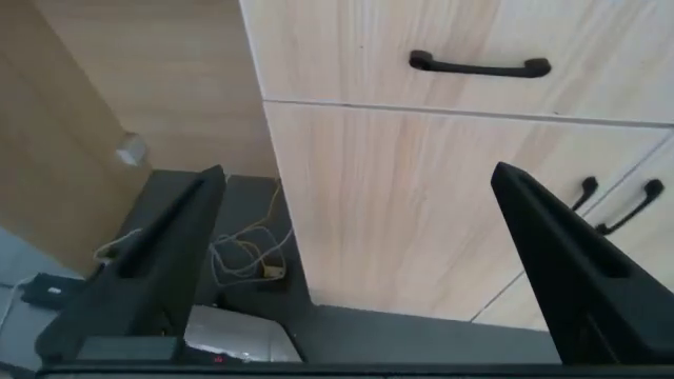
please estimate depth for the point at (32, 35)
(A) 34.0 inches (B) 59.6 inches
A
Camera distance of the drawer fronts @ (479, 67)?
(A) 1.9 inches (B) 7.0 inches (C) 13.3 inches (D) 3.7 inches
C
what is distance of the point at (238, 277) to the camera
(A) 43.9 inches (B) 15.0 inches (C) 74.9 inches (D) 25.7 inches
A
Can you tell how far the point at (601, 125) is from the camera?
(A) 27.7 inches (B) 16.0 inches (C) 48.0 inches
B
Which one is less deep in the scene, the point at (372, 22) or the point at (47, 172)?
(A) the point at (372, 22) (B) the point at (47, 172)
A
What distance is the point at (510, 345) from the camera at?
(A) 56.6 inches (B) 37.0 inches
B
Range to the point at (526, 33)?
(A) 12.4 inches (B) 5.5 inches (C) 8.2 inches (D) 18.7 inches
A
